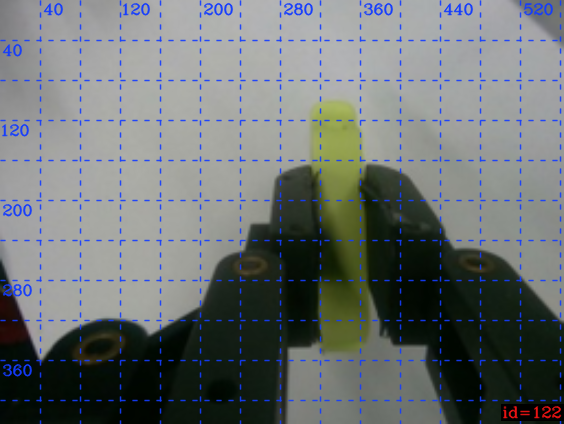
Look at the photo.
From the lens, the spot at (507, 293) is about 6.4 centimetres away.
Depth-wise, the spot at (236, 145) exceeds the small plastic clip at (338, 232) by 7.0 centimetres.
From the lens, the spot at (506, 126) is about 12.4 centimetres away.
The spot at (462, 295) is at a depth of 6.4 centimetres.
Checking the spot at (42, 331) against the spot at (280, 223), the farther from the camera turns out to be the spot at (42, 331).
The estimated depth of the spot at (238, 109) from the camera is 16.5 centimetres.
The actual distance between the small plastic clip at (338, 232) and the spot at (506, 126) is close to 7.2 centimetres.
